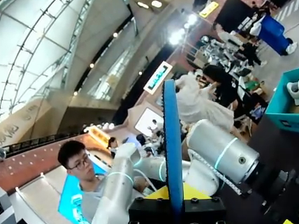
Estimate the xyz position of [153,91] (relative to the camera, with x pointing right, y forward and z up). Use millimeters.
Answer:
(177, 7414, 1023)

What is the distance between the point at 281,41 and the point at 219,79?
6.359 ft

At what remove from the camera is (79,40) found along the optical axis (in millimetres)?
4200

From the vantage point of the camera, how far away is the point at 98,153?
15.072 ft

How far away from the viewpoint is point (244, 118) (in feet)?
5.874

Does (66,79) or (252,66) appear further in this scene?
(66,79)

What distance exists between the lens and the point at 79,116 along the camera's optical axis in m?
6.000

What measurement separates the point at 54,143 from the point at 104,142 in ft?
6.466

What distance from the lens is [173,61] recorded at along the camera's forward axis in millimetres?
6877

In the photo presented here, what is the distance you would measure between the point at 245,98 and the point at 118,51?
5854 mm

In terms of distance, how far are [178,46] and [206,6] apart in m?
2.442

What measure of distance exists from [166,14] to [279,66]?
557.1 cm

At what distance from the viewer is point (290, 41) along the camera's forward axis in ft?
5.644

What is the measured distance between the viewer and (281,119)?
1.504 feet

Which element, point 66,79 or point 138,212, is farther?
point 66,79

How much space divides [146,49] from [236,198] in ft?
23.756

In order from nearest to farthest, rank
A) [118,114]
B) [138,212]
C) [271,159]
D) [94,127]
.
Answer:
[138,212], [271,159], [94,127], [118,114]

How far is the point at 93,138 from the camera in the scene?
208.07 inches

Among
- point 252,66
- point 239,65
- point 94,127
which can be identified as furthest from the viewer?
point 94,127

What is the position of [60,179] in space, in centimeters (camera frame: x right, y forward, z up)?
(-206.4, 259.1, -135.9)

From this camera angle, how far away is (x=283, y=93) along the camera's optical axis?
53.8 centimetres

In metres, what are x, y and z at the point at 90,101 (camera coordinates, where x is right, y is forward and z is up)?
(-2.716, 6.369, 0.528)

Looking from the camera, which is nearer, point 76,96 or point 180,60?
point 76,96
